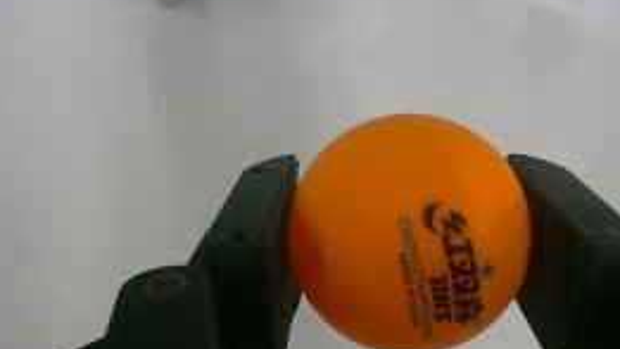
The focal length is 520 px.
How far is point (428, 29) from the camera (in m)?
0.272
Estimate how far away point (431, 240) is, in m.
0.080
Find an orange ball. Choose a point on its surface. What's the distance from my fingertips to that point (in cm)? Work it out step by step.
Where the fingertips would meet: pixel (405, 238), depth ≈ 11.2 cm
Orange ball: pixel (409, 217), depth ≈ 8.1 cm
Forward = object depth - fingertip depth = 8.1 - 11.2 = -3.1 cm
Right of the fingertips ≈ -0.2 cm
Down from the fingertips ≈ -0.5 cm
Straight-line distance = √(forward² + right² + down²) = √((-3.1)² + (-0.2)² + (-0.5)²) = 3.1 cm
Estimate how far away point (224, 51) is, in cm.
27.5
